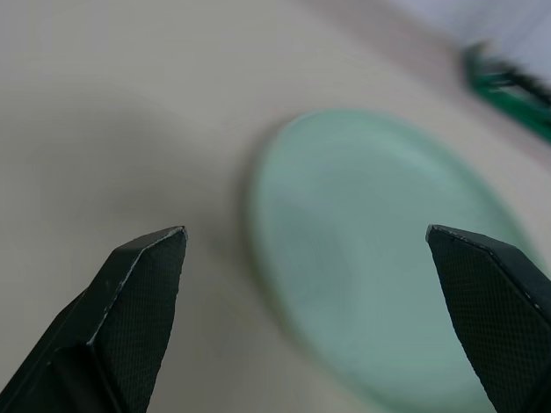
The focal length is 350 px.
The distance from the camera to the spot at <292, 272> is 16.7 cm.
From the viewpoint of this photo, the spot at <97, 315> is 5.9 cm away.
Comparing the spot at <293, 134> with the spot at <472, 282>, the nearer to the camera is the spot at <472, 282>.
